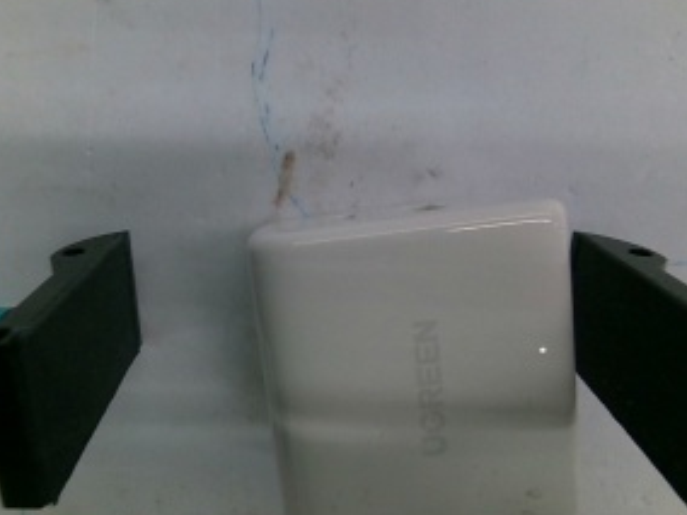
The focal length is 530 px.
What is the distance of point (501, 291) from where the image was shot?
7.7cm

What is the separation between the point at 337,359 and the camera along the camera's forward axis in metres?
0.076

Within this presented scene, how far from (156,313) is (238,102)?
0.042 metres

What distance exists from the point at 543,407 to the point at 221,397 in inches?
2.27

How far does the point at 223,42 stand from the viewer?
0.092 metres

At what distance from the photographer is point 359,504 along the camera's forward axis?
0.080 m

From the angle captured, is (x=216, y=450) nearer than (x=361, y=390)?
No

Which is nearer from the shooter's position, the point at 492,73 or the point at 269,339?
the point at 269,339

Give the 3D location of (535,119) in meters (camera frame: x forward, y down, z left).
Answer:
(0.099, -0.025, -0.035)

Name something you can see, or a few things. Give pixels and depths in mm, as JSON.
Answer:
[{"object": "white charger", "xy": [417, 373], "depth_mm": 78}]

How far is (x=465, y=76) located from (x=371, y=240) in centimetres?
4.2

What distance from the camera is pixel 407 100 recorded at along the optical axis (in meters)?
0.097

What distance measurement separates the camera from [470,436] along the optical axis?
0.080 meters

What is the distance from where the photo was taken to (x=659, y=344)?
0.074 meters

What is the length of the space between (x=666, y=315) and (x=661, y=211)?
0.130ft

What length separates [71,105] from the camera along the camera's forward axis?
91 millimetres

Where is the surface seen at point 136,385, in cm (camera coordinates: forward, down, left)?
(9.9, 2.5, 4.0)
